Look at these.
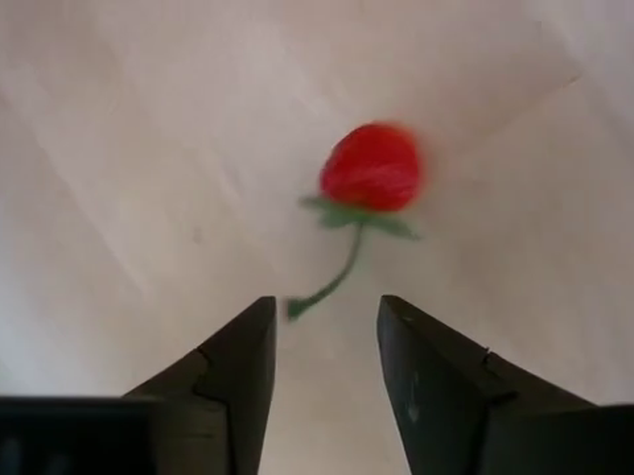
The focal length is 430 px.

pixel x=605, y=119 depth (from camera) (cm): 9.4
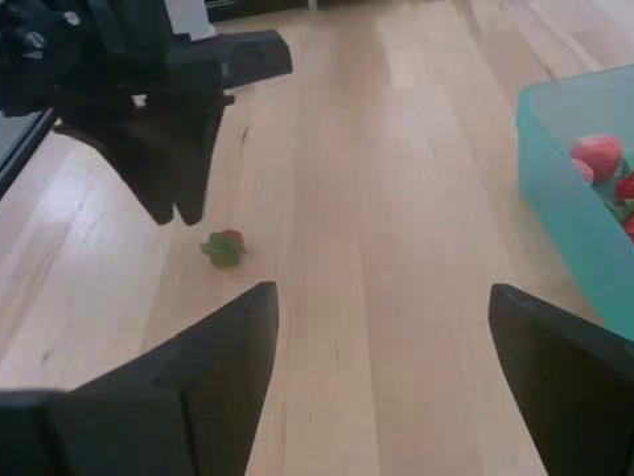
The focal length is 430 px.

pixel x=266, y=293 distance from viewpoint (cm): 9.9
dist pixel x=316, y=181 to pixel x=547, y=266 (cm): 18.1
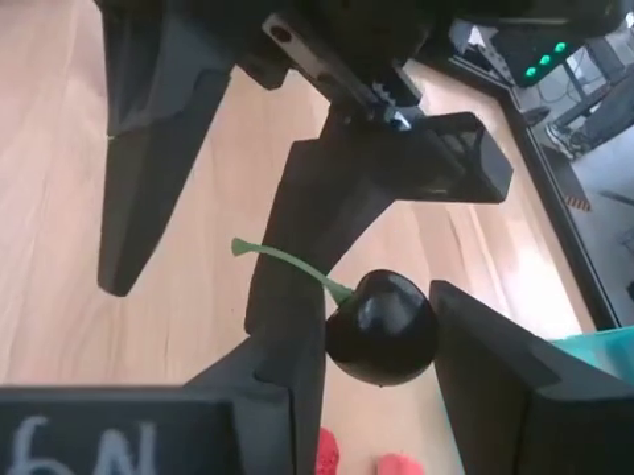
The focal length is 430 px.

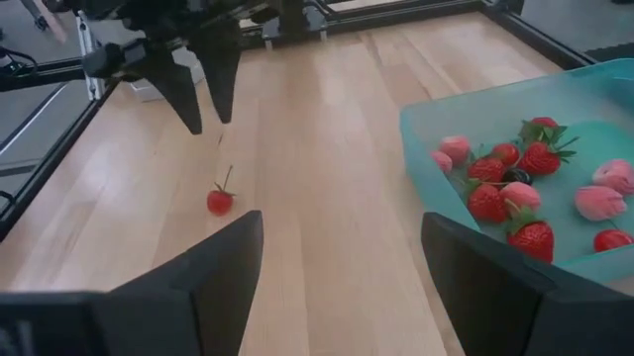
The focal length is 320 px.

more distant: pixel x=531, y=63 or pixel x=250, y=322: pixel x=531, y=63
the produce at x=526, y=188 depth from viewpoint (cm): 27.4
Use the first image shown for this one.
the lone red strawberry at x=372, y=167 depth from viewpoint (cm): 10.3
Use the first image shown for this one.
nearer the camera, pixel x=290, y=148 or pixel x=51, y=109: pixel x=290, y=148
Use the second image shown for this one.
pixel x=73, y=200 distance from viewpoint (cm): 39.4
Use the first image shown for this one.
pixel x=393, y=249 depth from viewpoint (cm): 11.4
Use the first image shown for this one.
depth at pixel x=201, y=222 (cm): 13.2
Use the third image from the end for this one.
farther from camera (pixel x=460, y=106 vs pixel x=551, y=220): pixel x=460, y=106
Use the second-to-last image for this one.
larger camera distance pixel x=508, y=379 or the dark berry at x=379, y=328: dark berry at x=379, y=328
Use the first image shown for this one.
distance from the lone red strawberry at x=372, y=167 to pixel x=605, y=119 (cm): 5.0
